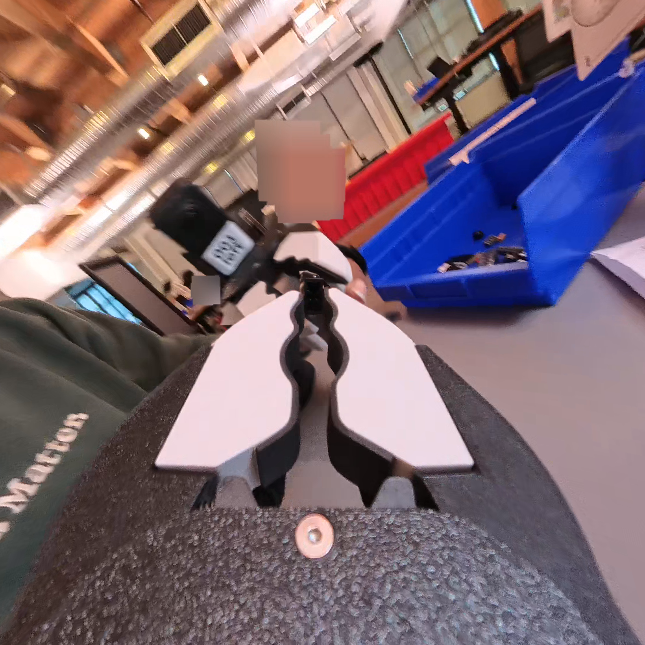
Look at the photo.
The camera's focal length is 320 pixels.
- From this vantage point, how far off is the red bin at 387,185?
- Close to 81.1 centimeters.
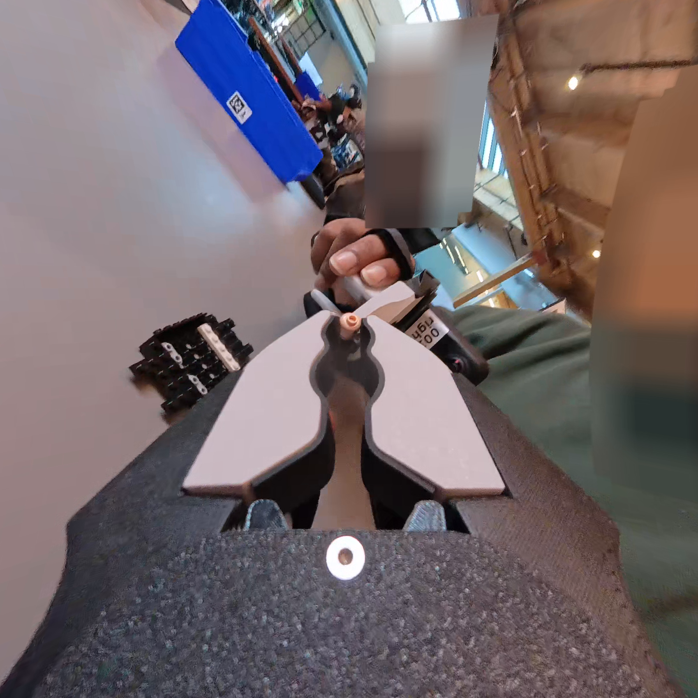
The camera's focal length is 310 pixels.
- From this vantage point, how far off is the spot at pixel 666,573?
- Close to 20.6 centimeters.
